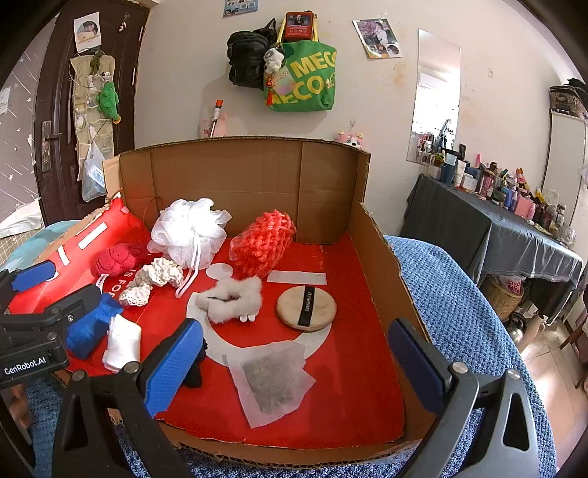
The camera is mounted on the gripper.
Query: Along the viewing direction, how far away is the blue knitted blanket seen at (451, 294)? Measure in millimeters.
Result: It's roughly 232 millimeters from the lens.
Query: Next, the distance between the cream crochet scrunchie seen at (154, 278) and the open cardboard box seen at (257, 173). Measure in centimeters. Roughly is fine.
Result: It's about 17 centimeters.
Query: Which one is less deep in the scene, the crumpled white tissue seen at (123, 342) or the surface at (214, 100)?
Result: The crumpled white tissue seen at (123, 342), it seems.
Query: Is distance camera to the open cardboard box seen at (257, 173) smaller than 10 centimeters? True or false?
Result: false
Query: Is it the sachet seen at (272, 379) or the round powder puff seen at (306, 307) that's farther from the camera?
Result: Probably the round powder puff.
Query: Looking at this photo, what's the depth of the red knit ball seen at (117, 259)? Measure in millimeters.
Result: Roughly 203 millimeters.
